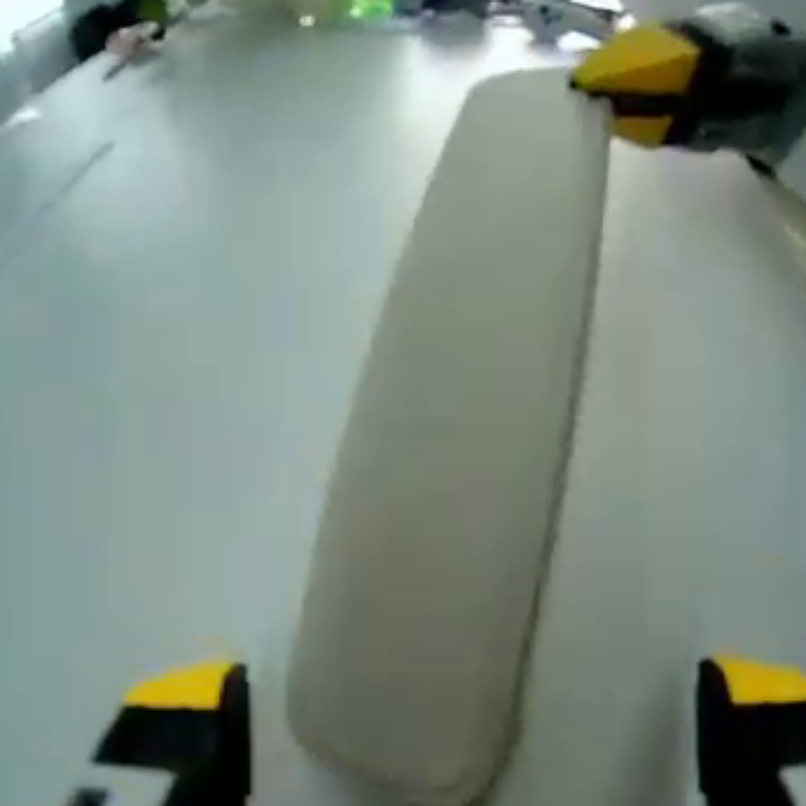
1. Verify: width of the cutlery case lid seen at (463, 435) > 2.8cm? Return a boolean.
True
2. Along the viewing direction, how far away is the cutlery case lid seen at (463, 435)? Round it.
11cm
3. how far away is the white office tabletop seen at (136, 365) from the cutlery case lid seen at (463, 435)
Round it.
17cm
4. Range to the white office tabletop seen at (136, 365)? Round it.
17cm
